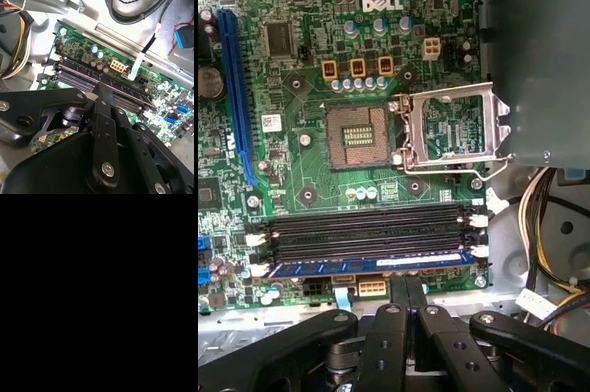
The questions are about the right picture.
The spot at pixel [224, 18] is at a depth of 20cm.
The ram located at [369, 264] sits 21cm from the camera.
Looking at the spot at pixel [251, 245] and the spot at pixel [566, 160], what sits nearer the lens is the spot at pixel [566, 160].
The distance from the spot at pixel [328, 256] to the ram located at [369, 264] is 3cm.
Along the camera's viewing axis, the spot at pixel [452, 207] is 23cm out.
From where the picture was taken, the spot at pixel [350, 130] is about 22cm away.
